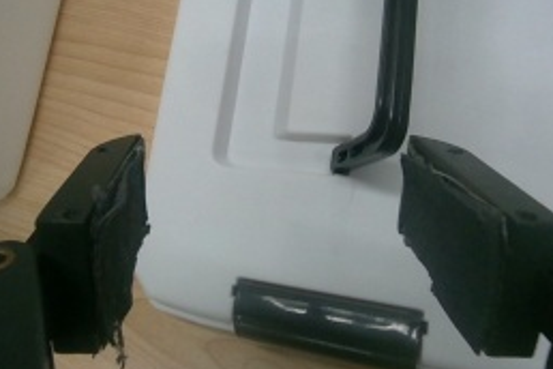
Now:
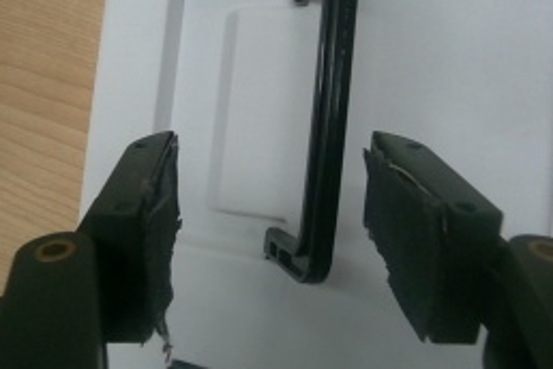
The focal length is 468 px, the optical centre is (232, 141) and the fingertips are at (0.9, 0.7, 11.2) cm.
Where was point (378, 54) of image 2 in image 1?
out of view
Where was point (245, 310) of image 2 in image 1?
[310, 224]
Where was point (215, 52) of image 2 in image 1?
[284, 6]
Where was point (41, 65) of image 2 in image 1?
[117, 41]
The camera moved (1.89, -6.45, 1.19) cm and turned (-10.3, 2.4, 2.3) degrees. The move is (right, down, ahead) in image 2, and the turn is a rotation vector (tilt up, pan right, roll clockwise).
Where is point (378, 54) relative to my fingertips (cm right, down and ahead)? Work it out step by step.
Same point in image 1: out of view, so can't triangulate
Depth by eye ≈ 16.3 cm
Right of the camera = (x − centre x) × depth ÷ focal length = (378 − 232) × 16.3 ÷ 468 = 5.1 cm
Down from the camera = (y − centre y) × depth ÷ focal length = (54 − 141) × 16.3 ÷ 468 = -3.0 cm
From the fingertips = (right, down, depth) − fingertips = (5.1, -3.0, 16.3) − (0.9, 0.7, 11.2) = (4.2, -3.7, 5.1) cm
If I closed now, would that point be between the fingertips? no
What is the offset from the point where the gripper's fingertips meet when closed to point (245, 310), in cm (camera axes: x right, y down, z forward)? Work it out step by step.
Same point in image 1: (310, 224)
Lens distortion: small
Without the rotation = (310, 224) rotated by (10.3, -2.4, -2.3) degrees = (290, 136)
Parallax in y = 136 − 310 = -174 px
Pixels from centre = 136 − 141 = -5 px
Depth = (focal length × move down − pixels from centre × move ahead) ÷ parallax = (468 × (-6.45) − (-5) × 1.19) ÷ (-174) = (-3018.6 − (-5.95)) ÷ (-174) = -3012.65 ÷ (-174) = 17.3 cm
Right of the camera = (x − centre x) × depth ÷ focal length = (245 − 232) × 17.3 ÷ 468 = 0.5 cm
Down from the camera = (y − centre y) × depth ÷ focal length = (310 − 141) × 17.3 ÷ 468 = 6.2 cm
From the fingertips = (right, down, depth) − fingertips = (0.5, 6.2, 17.3) − (0.9, 0.7, 11.2) = (-0.4, 5.5, 6.1) cm
If I closed now, would that point be between the fingertips? no
